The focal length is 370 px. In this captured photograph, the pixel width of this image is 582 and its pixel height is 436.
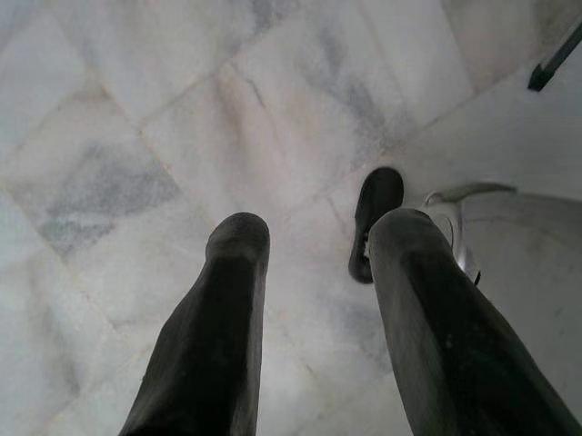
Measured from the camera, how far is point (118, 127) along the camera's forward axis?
23.46 inches

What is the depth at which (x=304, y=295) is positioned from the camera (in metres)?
0.606

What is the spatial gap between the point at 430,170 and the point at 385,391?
37.5cm

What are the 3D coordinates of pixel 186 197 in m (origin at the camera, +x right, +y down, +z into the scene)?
(-0.173, -0.037, 0.601)

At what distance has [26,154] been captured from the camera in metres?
0.606

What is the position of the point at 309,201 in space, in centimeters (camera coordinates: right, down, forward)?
(2.8, -3.0, 59.4)

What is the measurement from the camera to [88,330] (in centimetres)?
62.7

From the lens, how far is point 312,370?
61.6 cm

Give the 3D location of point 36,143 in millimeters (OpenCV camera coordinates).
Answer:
(-425, -128, 603)

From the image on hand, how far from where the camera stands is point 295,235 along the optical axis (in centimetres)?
59.9

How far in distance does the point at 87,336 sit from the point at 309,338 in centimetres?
38.2

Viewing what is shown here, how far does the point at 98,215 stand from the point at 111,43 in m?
0.281

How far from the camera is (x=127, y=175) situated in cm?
60.1

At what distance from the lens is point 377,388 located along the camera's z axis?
24.16 inches

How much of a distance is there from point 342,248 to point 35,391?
594 mm

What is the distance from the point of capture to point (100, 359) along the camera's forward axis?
629mm

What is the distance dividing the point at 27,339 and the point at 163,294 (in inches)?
10.14

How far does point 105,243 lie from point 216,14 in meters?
0.417
